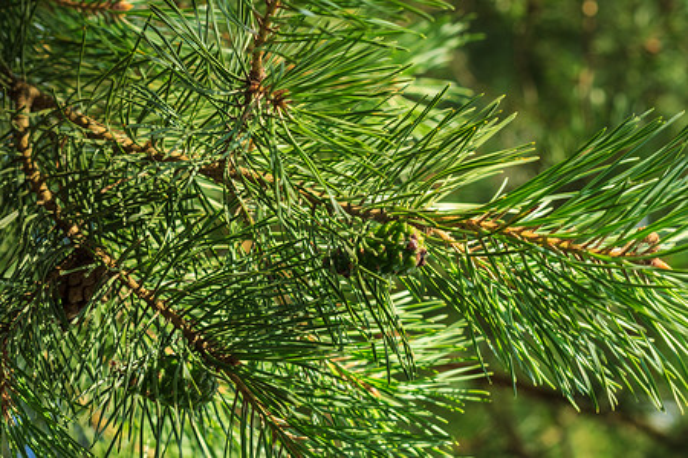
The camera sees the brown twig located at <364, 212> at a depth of 0.500 m.
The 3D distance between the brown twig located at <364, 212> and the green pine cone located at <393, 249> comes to 0.040 m.
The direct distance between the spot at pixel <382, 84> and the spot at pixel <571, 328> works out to 0.145 m.
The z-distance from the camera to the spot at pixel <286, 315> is 0.485 m.
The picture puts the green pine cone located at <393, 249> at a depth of 0.466 m.
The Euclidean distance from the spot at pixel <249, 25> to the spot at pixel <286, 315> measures 0.131 m.
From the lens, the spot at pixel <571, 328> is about 0.510 m away.
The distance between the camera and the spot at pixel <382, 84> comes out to 0.503 m.
